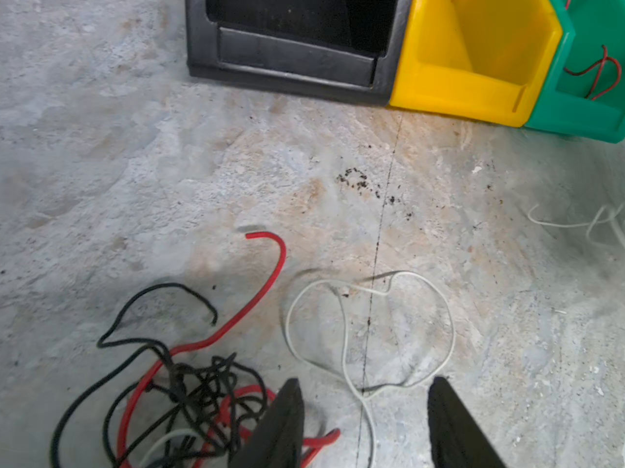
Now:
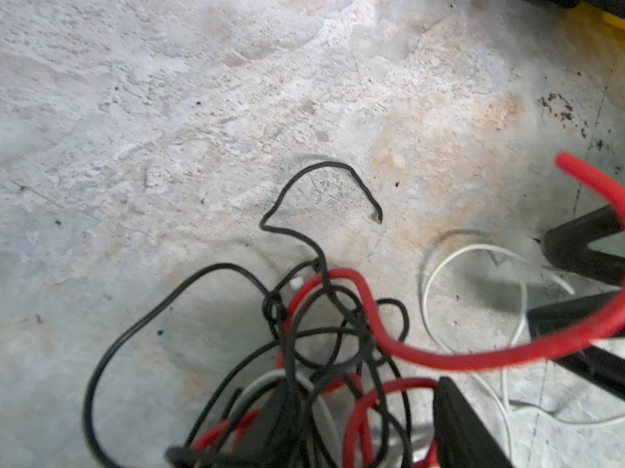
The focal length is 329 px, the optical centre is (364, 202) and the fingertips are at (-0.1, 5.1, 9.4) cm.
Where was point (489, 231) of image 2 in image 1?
[303, 301]
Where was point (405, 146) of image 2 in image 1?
[218, 252]
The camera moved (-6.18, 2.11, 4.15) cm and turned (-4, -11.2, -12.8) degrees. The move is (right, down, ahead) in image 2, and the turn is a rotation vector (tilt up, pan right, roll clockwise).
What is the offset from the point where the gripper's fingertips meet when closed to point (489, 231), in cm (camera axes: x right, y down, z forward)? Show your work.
Match in image 1: (303, 301)
Lens distortion: small
Corrected for the turn = (303, 301) rotated by (4, 11.2, 12.8) degrees = (351, 266)
Shift in x = 351 − 489 = -138 px
Pixels from centre = 351 − 364 = -13 px
Depth = (focal length × move right − pixels from centre × move ahead) / shift = (329 × (-6.18) − (-13) × 4.15) / (-138) = (-2033.22 − (-53.95)) / (-138) = -1979.27 / (-138) = 14.3 cm
Right of the camera = (x − centre x) × depth / focal length = (489 − 364) × 14.3 / 329 = 5.4 cm
Down from the camera = (y − centre y) × depth / focal length = (231 − 202) × 14.3 / 329 = 1.3 cm
Offset = (right, down, depth) − fingertips = (5.4, 1.3, 14.3) − (-0.1, 5.1, 9.4) = (5.5, -3.8, 4.9) cm
Between the fingers? no
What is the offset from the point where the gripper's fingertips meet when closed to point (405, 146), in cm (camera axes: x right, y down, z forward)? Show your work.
Match in image 1: (218, 252)
Lens distortion: small
Corrected for the turn = (218, 252) rotated by (4, 11.2, 12.8) degrees = (285, 202)
Shift in x = 285 − 405 = -120 px
Pixels from centre = 285 − 364 = -79 px
Depth = (focal length × move right − pixels from centre × move ahead) / shift = (329 × (-6.18) − (-79) × 4.15) / (-120) = (-2033.22 − (-327.85)) / (-120) = -1705.37 / (-120) = 14.2 cm
Right of the camera = (x − centre x) × depth / focal length = (405 − 364) × 14.2 / 329 = 1.8 cm
Down from the camera = (y − centre y) × depth / focal length = (146 − 202) × 14.2 / 329 = -2.4 cm
Offset = (right, down, depth) − fingertips = (1.8, -2.4, 14.2) − (-0.1, 5.1, 9.4) = (1.9, -7.5, 4.8) cm
Between the fingers? no
